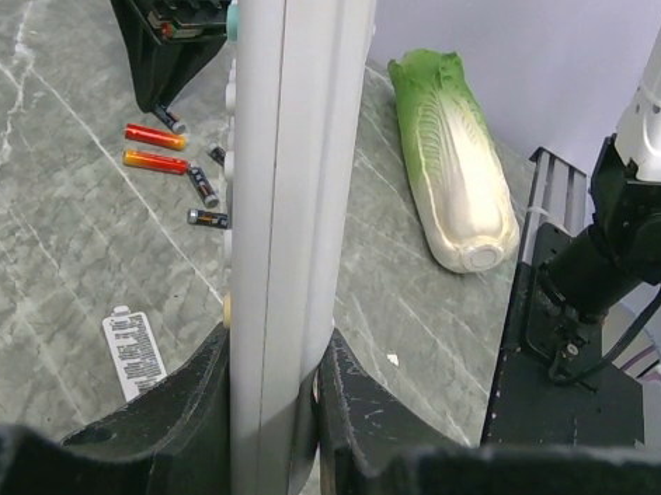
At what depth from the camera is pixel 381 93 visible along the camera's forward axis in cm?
64.0

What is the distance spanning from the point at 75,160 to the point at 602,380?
427mm

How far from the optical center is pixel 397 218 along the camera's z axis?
0.480 meters

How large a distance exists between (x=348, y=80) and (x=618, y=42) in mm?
670

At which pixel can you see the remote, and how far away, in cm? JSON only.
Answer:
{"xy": [286, 201], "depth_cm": 8.8}

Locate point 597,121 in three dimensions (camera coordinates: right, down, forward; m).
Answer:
(0.326, -0.154, 0.690)

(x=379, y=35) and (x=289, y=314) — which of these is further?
(x=379, y=35)

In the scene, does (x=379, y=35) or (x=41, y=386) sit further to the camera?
(x=379, y=35)

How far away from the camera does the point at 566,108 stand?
694 mm

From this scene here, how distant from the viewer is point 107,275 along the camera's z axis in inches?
12.26

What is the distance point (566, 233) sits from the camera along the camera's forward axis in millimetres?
582

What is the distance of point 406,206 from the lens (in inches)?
19.61

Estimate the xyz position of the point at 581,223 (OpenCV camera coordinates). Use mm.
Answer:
(281, -26, 629)

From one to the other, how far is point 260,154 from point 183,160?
330mm

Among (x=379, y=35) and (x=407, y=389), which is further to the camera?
(x=379, y=35)

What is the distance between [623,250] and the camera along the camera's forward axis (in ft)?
1.357

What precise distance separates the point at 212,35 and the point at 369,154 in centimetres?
19.8

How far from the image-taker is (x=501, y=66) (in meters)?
0.693
